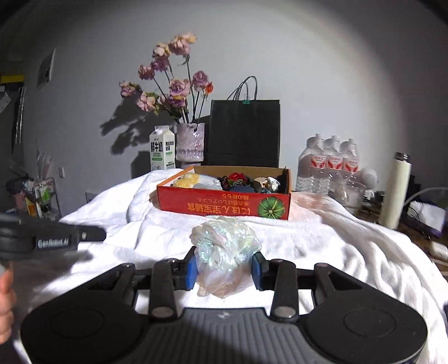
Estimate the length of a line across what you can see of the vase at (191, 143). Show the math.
Physical size ≈ 10.5 cm
Edge pixels: (176, 143), (204, 143)
Apparent size = 204 − 176 = 28 px
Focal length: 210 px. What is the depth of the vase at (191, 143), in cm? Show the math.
Distance from the camera = focal length × physical size / apparent size = 210 × 10.5 / 28 = 78.8 cm
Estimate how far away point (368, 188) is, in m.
0.62
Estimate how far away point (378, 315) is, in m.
0.04
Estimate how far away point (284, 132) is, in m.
0.73
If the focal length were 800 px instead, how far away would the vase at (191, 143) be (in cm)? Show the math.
Distance from the camera = focal length × physical size / apparent size = 800 × 10.5 / 28 = 300.0 cm
